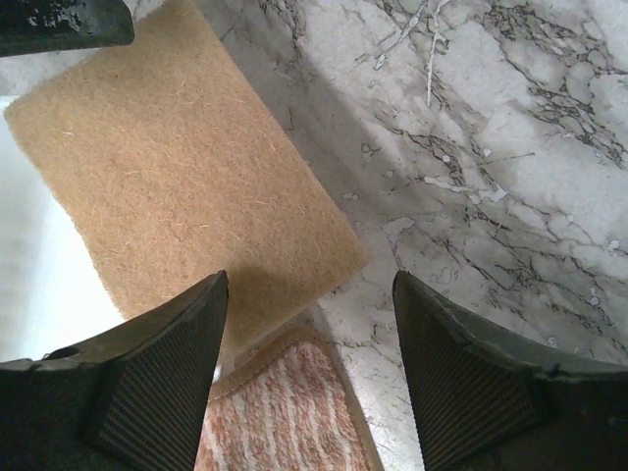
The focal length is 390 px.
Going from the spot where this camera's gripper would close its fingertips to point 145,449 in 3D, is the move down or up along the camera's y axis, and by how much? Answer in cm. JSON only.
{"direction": "down", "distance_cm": 2.5}

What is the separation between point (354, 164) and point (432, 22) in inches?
4.03

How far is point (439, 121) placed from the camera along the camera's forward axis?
0.753 ft

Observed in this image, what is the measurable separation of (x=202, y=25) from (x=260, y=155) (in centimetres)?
6.7

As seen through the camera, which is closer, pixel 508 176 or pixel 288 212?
pixel 288 212

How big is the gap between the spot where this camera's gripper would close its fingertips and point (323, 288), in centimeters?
0.9

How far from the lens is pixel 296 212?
154 millimetres

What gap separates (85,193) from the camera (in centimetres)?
16.1

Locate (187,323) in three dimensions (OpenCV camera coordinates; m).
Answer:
(-0.034, 0.023, 0.101)

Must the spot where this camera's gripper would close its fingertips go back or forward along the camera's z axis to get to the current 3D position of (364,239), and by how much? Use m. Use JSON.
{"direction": "forward", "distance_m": 0.077}

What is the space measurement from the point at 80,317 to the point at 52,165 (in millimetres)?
110

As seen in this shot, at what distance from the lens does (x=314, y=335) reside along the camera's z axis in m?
0.21

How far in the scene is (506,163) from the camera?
0.733ft

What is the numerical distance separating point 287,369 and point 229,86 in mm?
133

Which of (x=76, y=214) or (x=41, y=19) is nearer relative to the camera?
(x=41, y=19)

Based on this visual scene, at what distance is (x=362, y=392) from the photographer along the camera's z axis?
0.22 metres

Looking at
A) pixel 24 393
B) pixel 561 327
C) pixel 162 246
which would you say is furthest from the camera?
pixel 561 327

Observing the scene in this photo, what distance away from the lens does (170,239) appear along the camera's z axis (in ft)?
0.51

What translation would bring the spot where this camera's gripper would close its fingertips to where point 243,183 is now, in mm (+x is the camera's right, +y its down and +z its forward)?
(-24, -40, 8)

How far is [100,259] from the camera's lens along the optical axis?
158 mm

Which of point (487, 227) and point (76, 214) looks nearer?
point (76, 214)

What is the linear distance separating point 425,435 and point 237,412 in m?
0.09

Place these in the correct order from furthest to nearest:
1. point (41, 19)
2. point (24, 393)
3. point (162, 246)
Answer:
1. point (162, 246)
2. point (41, 19)
3. point (24, 393)

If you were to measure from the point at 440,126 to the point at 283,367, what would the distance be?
0.16 metres

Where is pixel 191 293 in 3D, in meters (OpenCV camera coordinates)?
(-0.038, 0.017, 0.117)

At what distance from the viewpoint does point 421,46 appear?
0.24 m

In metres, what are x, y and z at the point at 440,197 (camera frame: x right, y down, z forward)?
(0.072, -0.023, 0.225)
